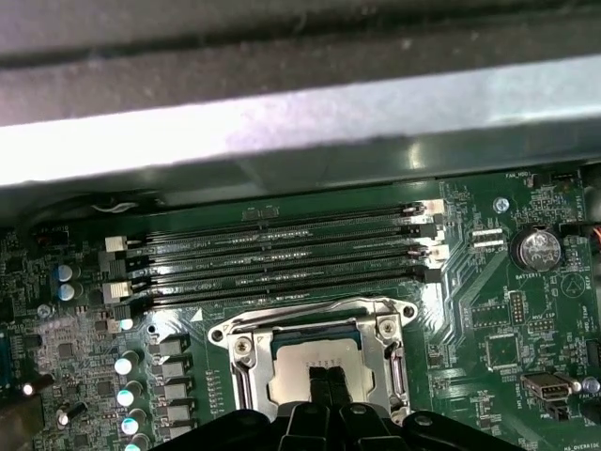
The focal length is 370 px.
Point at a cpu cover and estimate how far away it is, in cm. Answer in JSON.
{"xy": [310, 315], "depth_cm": 18.0}
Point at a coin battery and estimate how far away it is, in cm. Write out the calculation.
Location: (537, 246)
Edge pixels: (533, 270), (538, 227)
Size in pixels = √((538 − 533)² + (270 − 227)²) = 43 px
Actual size ≈ 2.1 cm
Distance from the camera = focal length × actual size ÷ size in pixels = 370 × 2.1 ÷ 43 = 18.1 cm
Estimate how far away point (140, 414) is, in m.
0.178
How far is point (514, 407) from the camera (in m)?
0.184
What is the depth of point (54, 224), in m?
0.179
